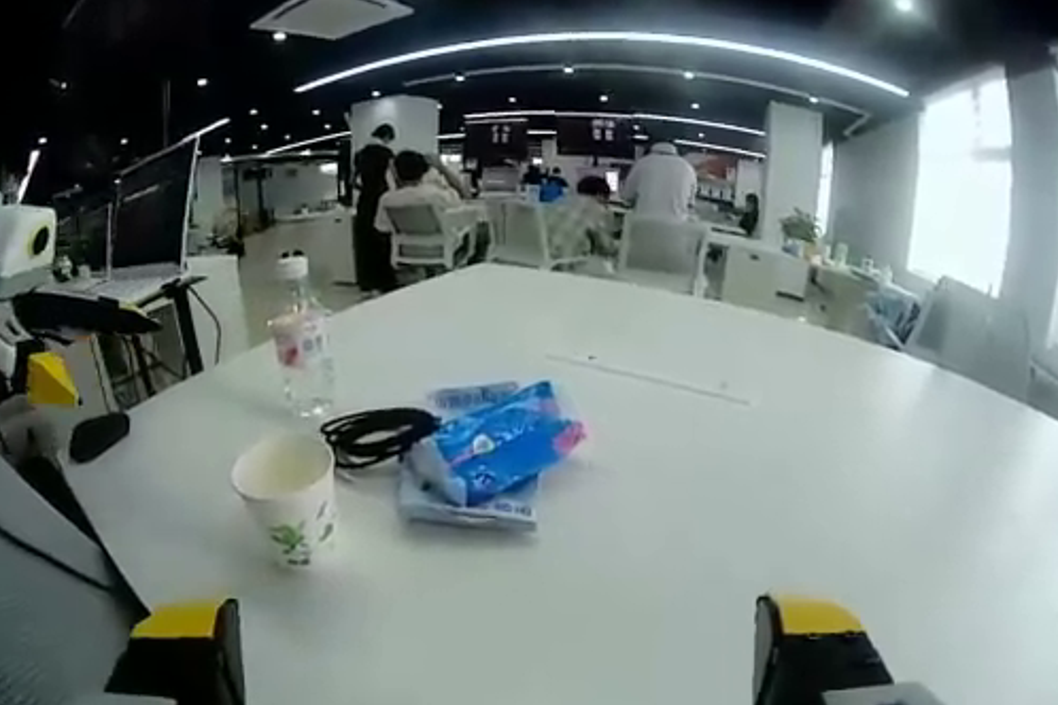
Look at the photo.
measured depth of the bottle located at column 300, row 325 = 43 cm.
the blue packet located at column 489, row 451 major axis length = 13 cm.
more distant of the blue packet located at column 489, row 451 / the thin white strip located at column 551, row 37 = The thin white strip.
depth at the white paper cup located at column 285, row 472 = 29 cm.
the blue packet located at column 489, row 451 - width = 7 cm.
